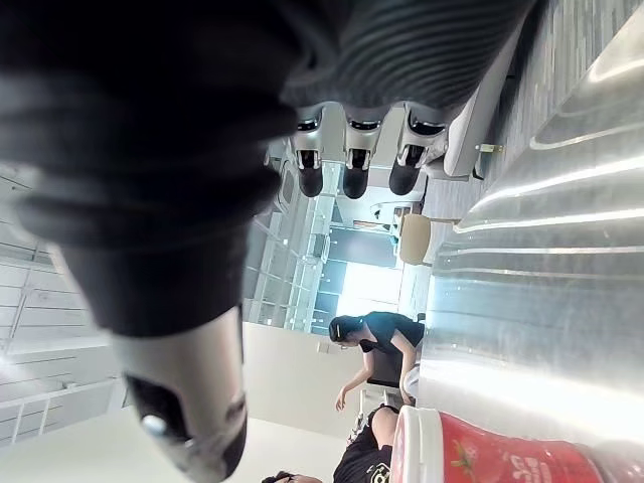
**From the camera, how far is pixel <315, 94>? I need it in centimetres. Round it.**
The depth is 8 centimetres.

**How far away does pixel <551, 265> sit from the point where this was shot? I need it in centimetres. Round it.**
Pixel <551, 265> sits about 20 centimetres away.

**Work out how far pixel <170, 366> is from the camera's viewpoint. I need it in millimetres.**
60 millimetres or so.

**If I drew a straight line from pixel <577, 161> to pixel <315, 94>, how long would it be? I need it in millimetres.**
Approximately 197 millimetres.

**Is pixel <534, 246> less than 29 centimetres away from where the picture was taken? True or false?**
True

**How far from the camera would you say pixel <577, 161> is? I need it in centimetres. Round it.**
Roughly 19 centimetres.

